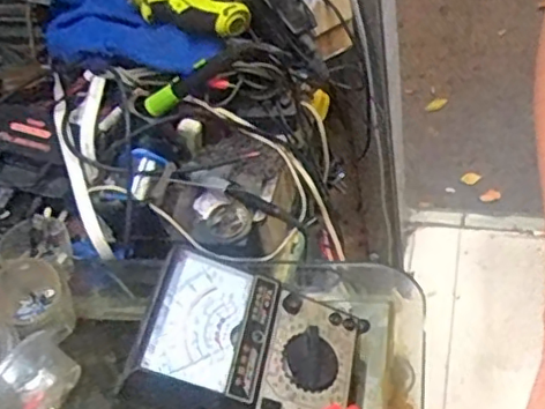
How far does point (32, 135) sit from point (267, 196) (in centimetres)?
26.9

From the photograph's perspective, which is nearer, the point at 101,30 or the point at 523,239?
the point at 101,30

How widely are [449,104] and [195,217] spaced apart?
6.085 feet

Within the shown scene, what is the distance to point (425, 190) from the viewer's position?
2075 millimetres

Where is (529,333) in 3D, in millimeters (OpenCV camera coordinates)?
(589, 297, 1523)

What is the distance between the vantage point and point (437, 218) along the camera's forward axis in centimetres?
185.9

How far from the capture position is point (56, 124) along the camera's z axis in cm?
83.7

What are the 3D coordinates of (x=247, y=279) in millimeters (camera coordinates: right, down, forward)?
(-19, 59, 555)

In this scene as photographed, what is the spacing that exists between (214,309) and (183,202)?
312mm

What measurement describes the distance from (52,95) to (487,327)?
42.33 inches

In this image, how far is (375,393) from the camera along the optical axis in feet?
1.89

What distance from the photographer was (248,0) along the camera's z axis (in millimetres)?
852

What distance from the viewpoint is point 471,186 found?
6.915 ft

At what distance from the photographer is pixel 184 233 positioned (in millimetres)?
800

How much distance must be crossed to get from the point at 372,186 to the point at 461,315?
389 mm

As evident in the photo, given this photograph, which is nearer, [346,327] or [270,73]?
[346,327]

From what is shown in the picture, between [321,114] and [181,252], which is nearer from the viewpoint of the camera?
[181,252]

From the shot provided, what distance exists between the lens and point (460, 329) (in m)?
1.55

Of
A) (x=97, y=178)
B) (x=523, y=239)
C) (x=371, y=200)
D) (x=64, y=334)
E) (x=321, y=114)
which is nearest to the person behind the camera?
(x=64, y=334)

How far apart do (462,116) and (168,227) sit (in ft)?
5.98

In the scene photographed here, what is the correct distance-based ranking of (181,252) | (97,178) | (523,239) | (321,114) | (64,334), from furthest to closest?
1. (523,239)
2. (321,114)
3. (97,178)
4. (64,334)
5. (181,252)

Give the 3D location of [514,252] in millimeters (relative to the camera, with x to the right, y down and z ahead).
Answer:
(618, 123, 1700)

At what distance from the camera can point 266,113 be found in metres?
0.89
